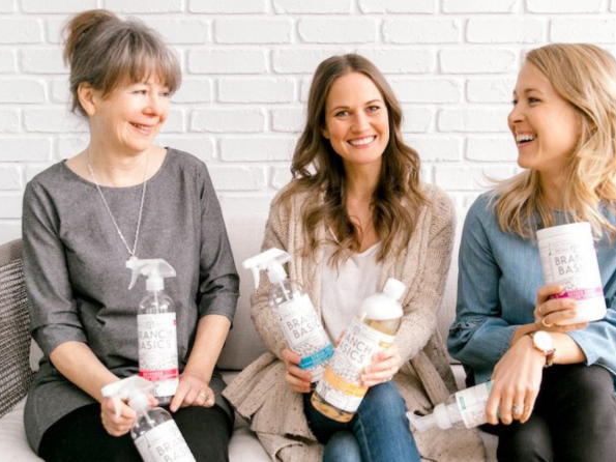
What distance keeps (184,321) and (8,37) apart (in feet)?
3.78

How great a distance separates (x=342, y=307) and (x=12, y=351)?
0.78 m

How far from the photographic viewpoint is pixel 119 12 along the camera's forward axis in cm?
226

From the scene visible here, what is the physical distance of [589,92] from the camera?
57.8 inches

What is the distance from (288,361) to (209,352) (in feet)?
0.81

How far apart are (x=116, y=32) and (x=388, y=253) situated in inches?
29.4

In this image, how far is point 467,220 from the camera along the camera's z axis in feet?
5.53

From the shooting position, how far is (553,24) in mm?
2214

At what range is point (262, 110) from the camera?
2275mm

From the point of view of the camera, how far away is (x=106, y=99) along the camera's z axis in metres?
1.60

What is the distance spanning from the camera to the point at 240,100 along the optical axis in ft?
7.46

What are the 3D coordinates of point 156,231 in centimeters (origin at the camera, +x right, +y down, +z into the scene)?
(-33, 0, 169)

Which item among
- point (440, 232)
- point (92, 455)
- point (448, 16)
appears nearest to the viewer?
point (92, 455)

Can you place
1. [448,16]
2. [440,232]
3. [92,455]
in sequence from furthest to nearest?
[448,16] > [440,232] > [92,455]

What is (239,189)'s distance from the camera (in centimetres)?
232

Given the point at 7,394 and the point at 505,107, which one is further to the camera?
the point at 505,107

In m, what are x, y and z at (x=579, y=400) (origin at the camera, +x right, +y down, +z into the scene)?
(0.48, 0.30, 1.33)

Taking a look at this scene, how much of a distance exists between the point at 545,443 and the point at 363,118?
2.55ft

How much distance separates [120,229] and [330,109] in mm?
539

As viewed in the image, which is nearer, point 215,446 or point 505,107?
point 215,446

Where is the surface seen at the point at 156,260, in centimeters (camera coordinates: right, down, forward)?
(-28, 6, 143)

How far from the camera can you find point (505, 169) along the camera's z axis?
7.53 ft

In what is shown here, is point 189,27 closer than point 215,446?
No
